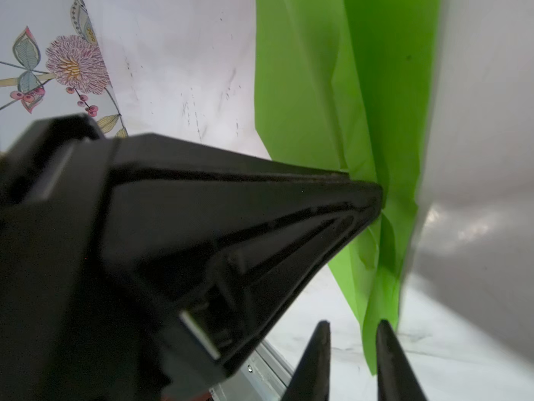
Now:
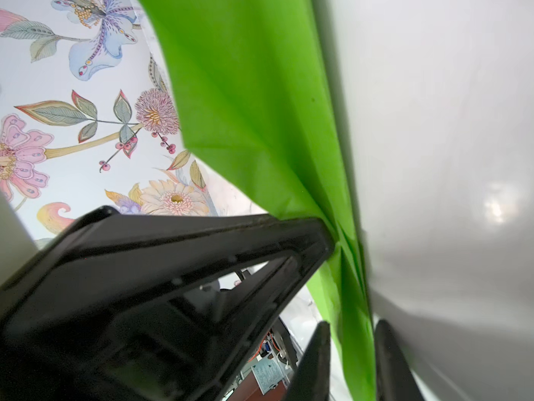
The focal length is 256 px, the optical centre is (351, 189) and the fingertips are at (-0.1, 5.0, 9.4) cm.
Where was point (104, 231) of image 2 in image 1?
[152, 151]
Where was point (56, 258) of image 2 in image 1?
[103, 172]
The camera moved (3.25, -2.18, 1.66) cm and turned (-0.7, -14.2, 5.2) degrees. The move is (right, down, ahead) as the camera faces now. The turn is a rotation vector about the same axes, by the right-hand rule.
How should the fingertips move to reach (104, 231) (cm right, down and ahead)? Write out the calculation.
Match in image 1: (152, 151)
Lens distortion: small
With the camera's turn undone = (152, 151) rotated by (0.7, 14.2, -5.2) degrees = (236, 166)
Parallax in x = 236 - 104 = 132 px
Pixels from centre = 236 - 351 = -115 px
Depth = (focal length * move right - pixels from centre * move ahead) / parallax = (256 * 3.25 - (-115) * 1.66) / 132 = (832 - (-190.9)) / 132 = 1022.9 / 132 = 7.7 cm
Right of the camera = (x - centre x) * depth / focal length = (104 - 351) * 7.7 / 256 = -7.4 cm
Down from the camera = (y - centre y) * depth / focal length = (231 - 189) * 7.7 / 256 = 1.3 cm
From the fingertips = (right, down, depth) - fingertips = (-7.4, 1.3, 7.7) - (-0.1, 5.0, 9.4) = (-7.3, -3.7, -1.7) cm
Between the fingers? no
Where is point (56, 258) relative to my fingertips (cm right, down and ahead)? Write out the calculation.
Match in image 1: (103, 172)
Lens distortion: small
With the camera's turn undone = (103, 172) rotated by (0.7, 14.2, -5.2) degrees = (203, 188)
Parallax in x = 203 - 56 = 147 px
Pixels from centre = 203 - 351 = -148 px
Depth = (focal length * move right - pixels from centre * move ahead) / parallax = (256 * 3.25 - (-148) * 1.66) / 147 = (832 - (-245.68)) / 147 = 1077.68 / 147 = 7.3 cm
Right of the camera = (x - centre x) * depth / focal length = (56 - 351) * 7.3 / 256 = -8.4 cm
Down from the camera = (y - centre y) * depth / focal length = (258 - 189) * 7.3 / 256 = 2.0 cm
From the fingertips = (right, down, depth) - fingertips = (-8.4, 2.0, 7.3) - (-0.1, 5.0, 9.4) = (-8.3, -3.0, -2.1) cm
Between the fingers? no
